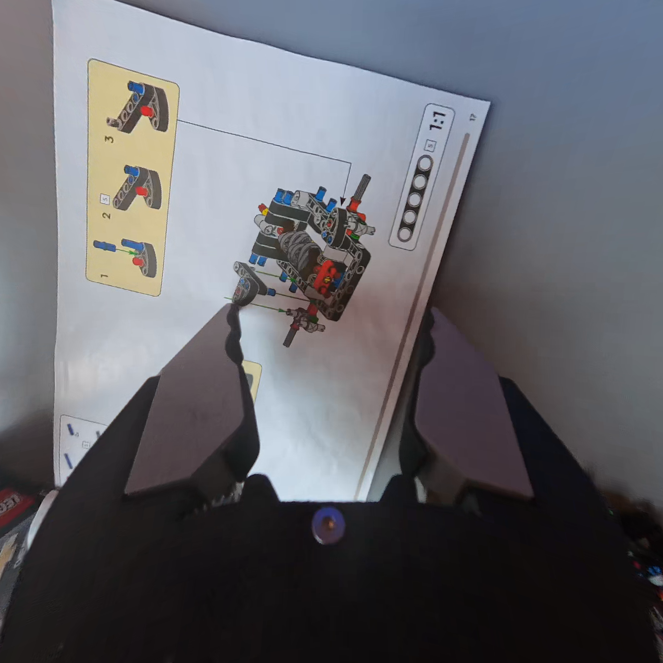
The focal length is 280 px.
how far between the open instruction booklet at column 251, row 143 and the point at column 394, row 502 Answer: Around 6.0 in
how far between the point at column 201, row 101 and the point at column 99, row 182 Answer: Around 2.5 in
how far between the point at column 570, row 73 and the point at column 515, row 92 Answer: Around 1.0 in
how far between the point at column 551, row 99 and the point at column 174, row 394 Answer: Around 7.7 in
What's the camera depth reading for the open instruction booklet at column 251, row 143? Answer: Around 5.2 in
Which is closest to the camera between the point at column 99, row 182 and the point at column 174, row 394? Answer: The point at column 174, row 394
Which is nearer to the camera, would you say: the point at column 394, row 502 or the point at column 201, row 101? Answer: The point at column 394, row 502
